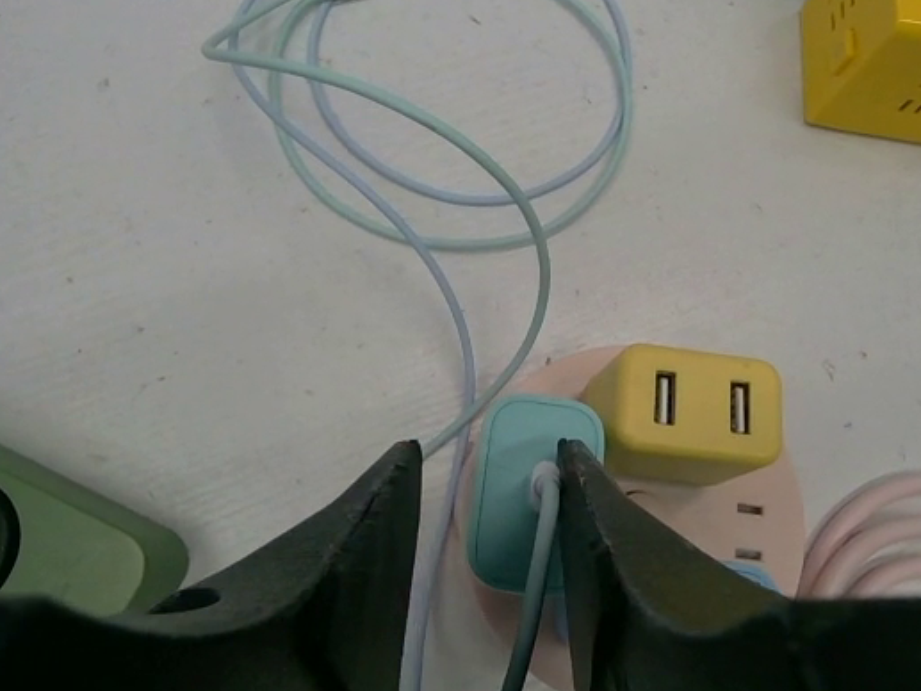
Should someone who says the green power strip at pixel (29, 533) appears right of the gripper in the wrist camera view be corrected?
yes
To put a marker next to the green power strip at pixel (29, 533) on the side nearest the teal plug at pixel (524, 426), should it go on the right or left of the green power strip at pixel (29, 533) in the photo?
right
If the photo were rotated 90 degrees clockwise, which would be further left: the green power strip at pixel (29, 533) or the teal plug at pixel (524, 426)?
the green power strip
